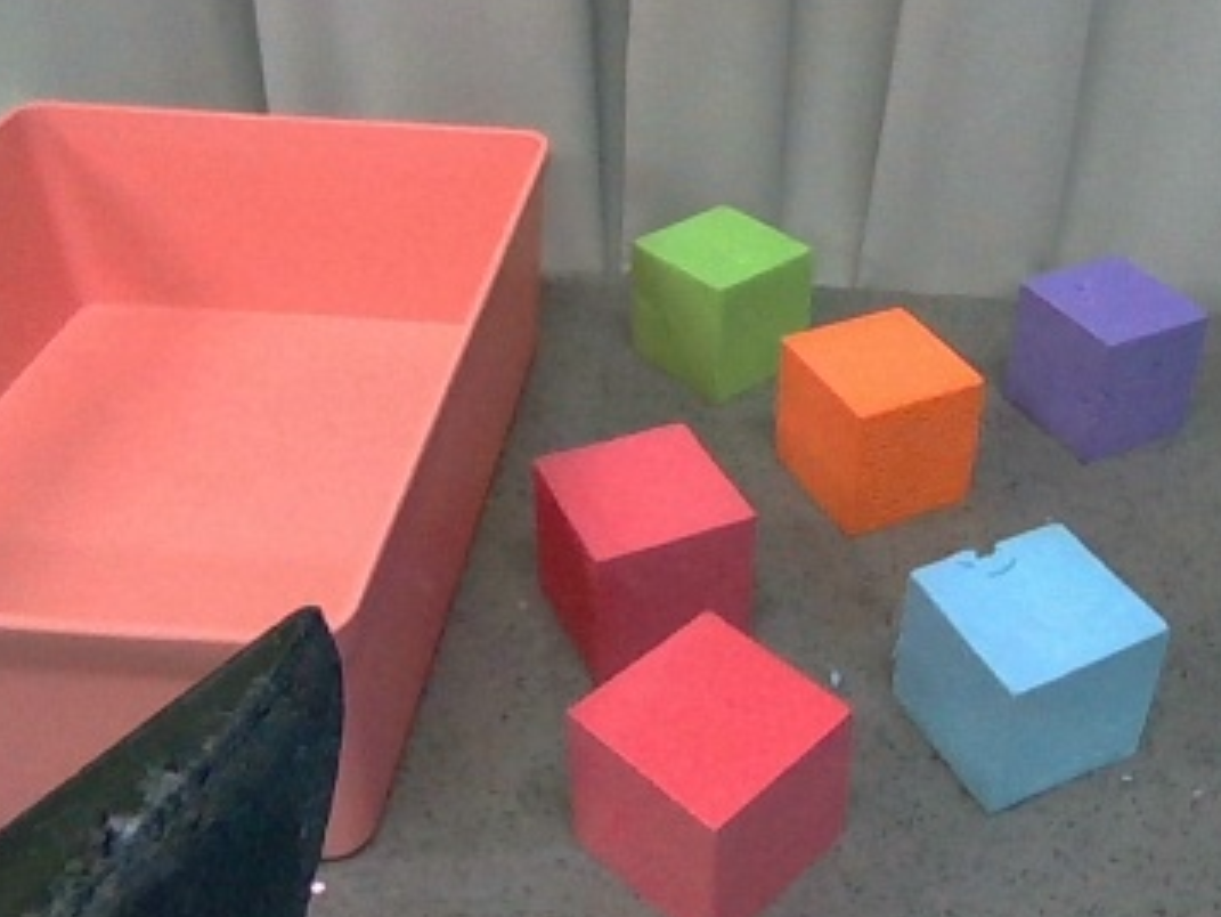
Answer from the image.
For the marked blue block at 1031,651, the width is 0.09 meters.
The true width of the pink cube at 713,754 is 0.08 meters.
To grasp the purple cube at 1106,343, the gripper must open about 0.08 meters.
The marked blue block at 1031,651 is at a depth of 0.42 meters.
